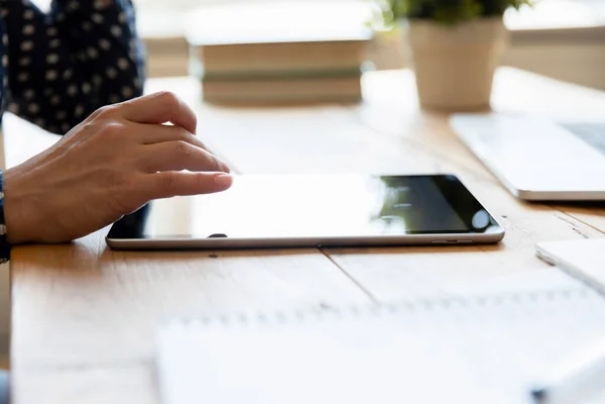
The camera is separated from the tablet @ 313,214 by 77.5 cm.
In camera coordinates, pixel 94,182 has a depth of 75.2 cm.
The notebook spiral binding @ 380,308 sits 63.6 cm from the camera.
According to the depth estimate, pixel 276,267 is 70.3 cm from the camera.
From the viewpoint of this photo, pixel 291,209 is 78.7 cm away.
